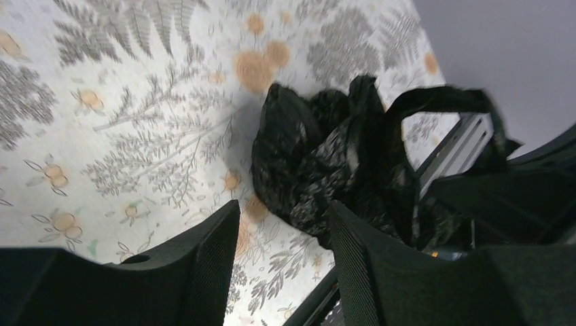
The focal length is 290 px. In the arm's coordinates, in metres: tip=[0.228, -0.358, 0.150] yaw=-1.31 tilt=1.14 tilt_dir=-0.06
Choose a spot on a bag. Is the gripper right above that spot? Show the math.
Bag: at (329, 152)
Going straight down, the gripper lands at: (198, 207)
Gap right in the image ≈ 0.069 m
Gap up in the image ≈ 0.042 m
Image right, in the arm's axes = (cos(yaw), sin(yaw)) = (cos(-1.31), sin(-1.31)) = (0.258, -0.966)
Image up, in the arm's axes = (-sin(yaw), cos(yaw)) = (0.966, 0.258)
Move = gap right × image right + gap up × image up = 0.069 × (0.258, -0.966) + 0.042 × (0.966, 0.258) = (0.058, -0.056) m
New position = tip + move = (0.228, -0.358) + (0.058, -0.056) = (0.286, -0.414) m
Length of the move = √(0.058² + (-0.056)²) = 0.081 m
Lined up (within 0.02 m)? 0.081 ≥ 0.02, so no
